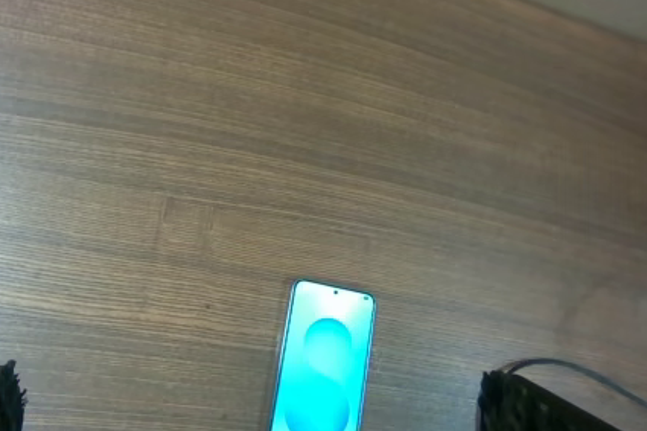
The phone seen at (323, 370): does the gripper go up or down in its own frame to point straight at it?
You'd move down.

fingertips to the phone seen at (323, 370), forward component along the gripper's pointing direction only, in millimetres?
Approximately 217 millimetres.

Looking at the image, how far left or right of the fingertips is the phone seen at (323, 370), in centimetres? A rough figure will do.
Should be 5 centimetres to the right.

